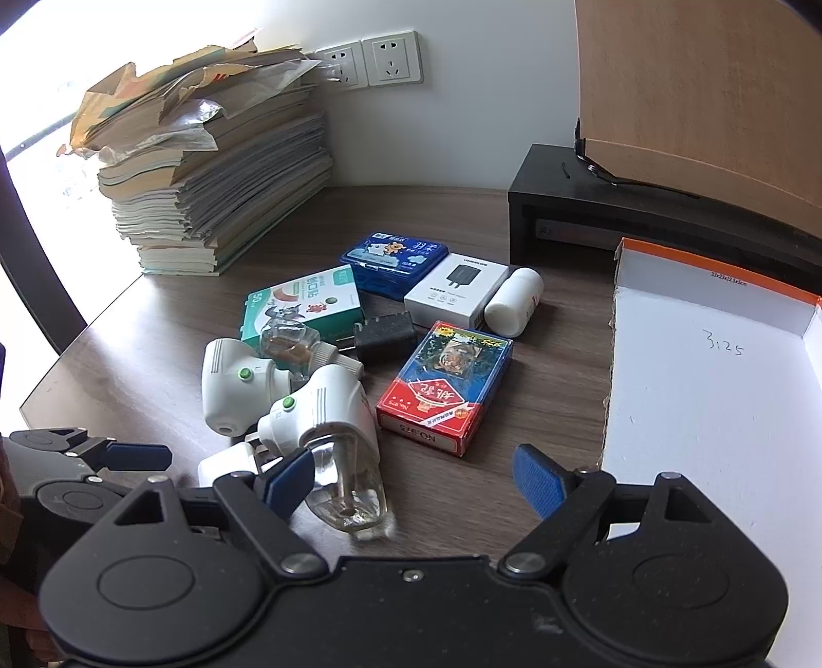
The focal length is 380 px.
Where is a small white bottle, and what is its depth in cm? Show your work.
Location: (509, 309)
Edge pixels: (496, 291), (533, 312)
Apparent size = √((533 - 496)² + (312 - 291)²) = 43 px
Physical size ≈ 3.1 cm
Depth = focal length · physical size / apparent size = 380 · 3.1 / 43 = 27.4 cm
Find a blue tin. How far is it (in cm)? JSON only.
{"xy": [386, 265], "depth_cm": 32.0}
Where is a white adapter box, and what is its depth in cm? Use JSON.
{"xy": [455, 293], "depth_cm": 28.8}
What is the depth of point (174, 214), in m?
0.361
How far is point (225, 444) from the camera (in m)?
0.245
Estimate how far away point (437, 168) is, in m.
0.524
